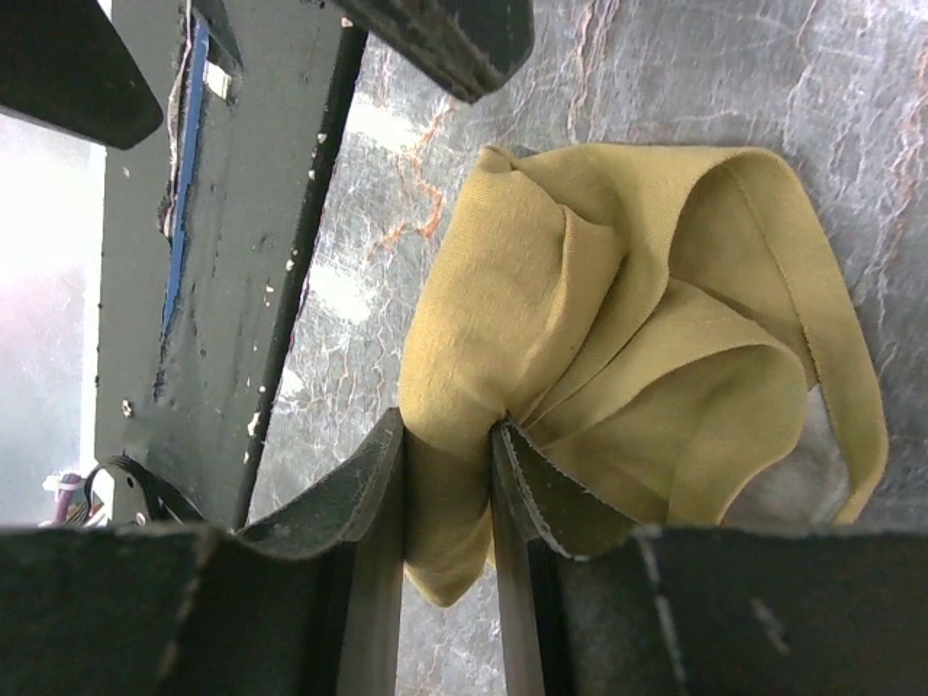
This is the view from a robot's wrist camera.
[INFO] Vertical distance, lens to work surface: 0.130 metres
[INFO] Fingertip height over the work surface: 0.016 metres
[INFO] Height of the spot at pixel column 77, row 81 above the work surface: 0.077 metres
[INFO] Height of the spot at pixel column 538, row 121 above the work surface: 0.000 metres
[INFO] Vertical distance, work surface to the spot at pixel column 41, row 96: 0.084 metres
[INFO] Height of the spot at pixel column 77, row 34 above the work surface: 0.076 metres
